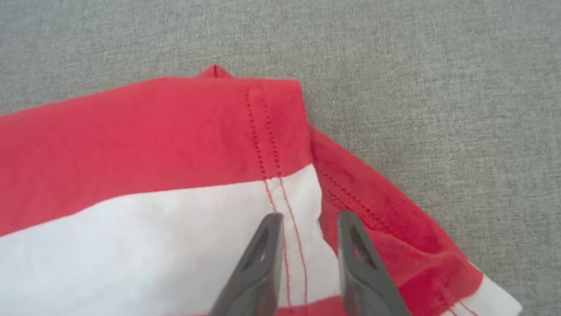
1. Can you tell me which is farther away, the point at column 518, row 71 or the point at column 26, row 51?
The point at column 26, row 51
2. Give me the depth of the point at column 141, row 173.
Approximately 13.4 centimetres
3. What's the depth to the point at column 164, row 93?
Approximately 14.1 centimetres
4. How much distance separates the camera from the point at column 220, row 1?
Approximately 17.6 centimetres
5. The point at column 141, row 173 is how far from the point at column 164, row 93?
Approximately 3.3 centimetres
